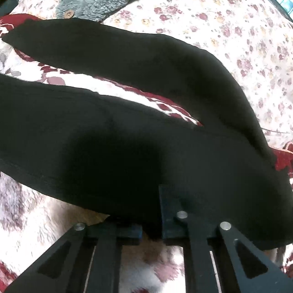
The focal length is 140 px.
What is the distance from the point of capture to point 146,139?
14.0 cm

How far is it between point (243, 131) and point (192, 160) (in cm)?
19.6

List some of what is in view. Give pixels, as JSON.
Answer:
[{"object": "small-flower quilt", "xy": [244, 43]}, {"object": "red-and-white floral blanket", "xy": [5, 202]}]

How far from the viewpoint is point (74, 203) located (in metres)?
0.089

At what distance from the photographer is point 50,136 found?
0.105 m

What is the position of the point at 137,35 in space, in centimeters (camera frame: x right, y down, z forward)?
(-2.2, -22.7, 21.8)

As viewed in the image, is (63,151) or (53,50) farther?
(53,50)

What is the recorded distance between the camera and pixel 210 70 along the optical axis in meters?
0.218

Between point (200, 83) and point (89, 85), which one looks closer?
point (89, 85)

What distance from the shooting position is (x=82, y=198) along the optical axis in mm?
91

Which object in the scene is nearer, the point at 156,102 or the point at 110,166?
the point at 110,166

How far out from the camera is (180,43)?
212mm

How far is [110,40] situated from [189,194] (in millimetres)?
292

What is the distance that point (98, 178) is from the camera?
10.2 centimetres

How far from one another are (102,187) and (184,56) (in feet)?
0.838

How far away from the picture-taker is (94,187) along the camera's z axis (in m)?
0.097

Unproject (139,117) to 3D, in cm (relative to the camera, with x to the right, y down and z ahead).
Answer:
(-0.8, -3.2, 15.2)

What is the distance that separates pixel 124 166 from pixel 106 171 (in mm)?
16
